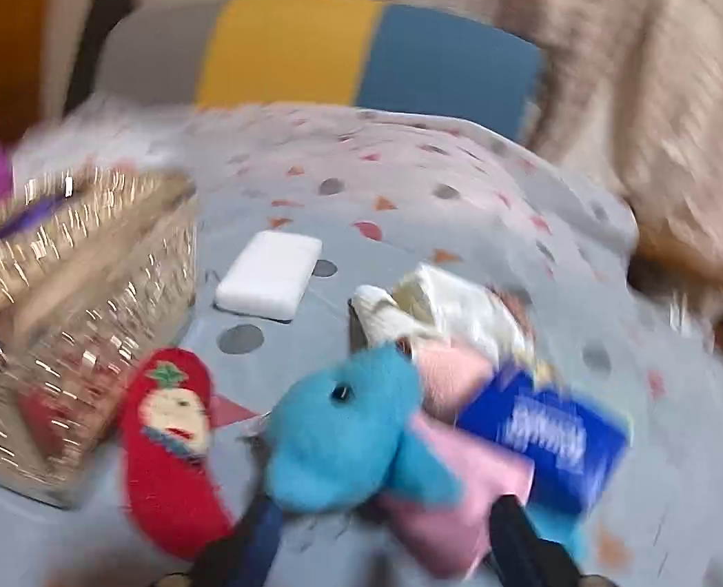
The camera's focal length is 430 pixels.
<question>Which is nearer to the camera, would you say: the spot at pixel 600,287 or the spot at pixel 384,101?</question>
<answer>the spot at pixel 600,287</answer>
<question>Which is nearer to the camera, would you say: the spot at pixel 557,511 or the spot at pixel 266,35?</question>
<answer>the spot at pixel 557,511</answer>
<question>Which is nearer to the camera, would you say: the spot at pixel 125,566 or the spot at pixel 599,132?</question>
<answer>the spot at pixel 125,566</answer>
<question>I want to know how far the spot at pixel 675,81 is from the camera.</question>
<answer>32.5 in</answer>
<question>How far do you reckon the spot at pixel 600,287 is from the spot at pixel 557,511?</question>
<answer>15.5 in</answer>
<question>Please compute the straight-line distance between the spot at pixel 125,566 and the spot at pixel 675,81.</question>
<answer>54.5 in</answer>
<question>distance from the spot at pixel 599,132 to the spot at pixel 384,101?</question>
<answer>22.7 in</answer>
